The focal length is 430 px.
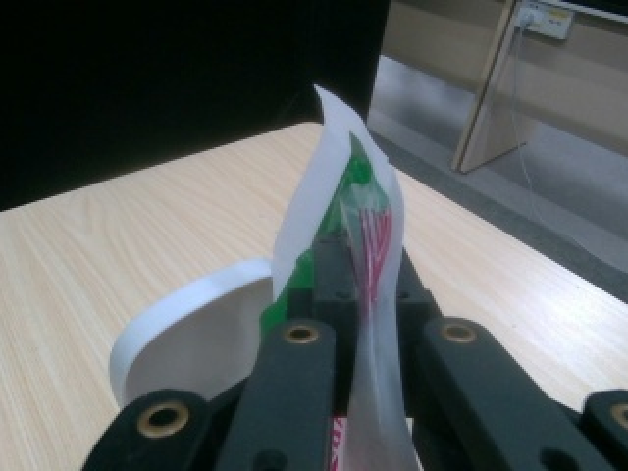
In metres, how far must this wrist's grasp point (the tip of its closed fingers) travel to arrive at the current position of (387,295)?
0.030

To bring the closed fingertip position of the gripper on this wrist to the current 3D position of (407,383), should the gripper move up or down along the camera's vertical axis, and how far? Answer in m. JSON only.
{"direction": "down", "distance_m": 0.021}

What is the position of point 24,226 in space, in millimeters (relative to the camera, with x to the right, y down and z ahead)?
(-283, -9, 414)

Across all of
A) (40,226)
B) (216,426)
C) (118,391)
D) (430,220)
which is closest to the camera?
(216,426)

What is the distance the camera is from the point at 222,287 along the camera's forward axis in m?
0.136

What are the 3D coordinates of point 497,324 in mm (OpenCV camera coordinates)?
(160, 78, 371)

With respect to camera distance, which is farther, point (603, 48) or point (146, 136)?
point (603, 48)

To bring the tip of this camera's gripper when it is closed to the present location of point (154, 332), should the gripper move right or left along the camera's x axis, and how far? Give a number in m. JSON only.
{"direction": "left", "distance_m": 0.055}

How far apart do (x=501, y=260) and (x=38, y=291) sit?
1.421ft

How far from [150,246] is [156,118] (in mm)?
487

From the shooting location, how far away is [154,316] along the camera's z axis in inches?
4.98

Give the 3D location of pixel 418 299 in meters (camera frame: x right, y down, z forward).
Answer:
(0.020, 0.012, 0.082)

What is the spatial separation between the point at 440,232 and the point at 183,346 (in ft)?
1.234

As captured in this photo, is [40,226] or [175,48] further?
[175,48]

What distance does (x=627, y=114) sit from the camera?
1.344m

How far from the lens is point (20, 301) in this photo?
1.140 ft

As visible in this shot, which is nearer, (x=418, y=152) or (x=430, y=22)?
(x=430, y=22)

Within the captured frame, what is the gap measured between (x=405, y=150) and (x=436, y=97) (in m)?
0.427

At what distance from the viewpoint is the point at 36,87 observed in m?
0.643

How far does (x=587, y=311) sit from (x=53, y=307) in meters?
0.468

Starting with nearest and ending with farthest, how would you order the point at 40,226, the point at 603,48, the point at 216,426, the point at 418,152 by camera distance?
the point at 216,426 → the point at 40,226 → the point at 603,48 → the point at 418,152

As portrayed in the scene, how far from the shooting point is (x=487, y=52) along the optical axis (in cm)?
154.6

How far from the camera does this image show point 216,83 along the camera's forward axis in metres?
0.870

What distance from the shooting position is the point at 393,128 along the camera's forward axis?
2.161 meters

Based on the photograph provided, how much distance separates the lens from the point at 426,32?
5.544ft

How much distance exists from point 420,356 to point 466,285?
1.175ft

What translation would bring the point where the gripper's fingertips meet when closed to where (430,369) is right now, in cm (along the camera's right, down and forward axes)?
(1.0, 1.5, -4.5)
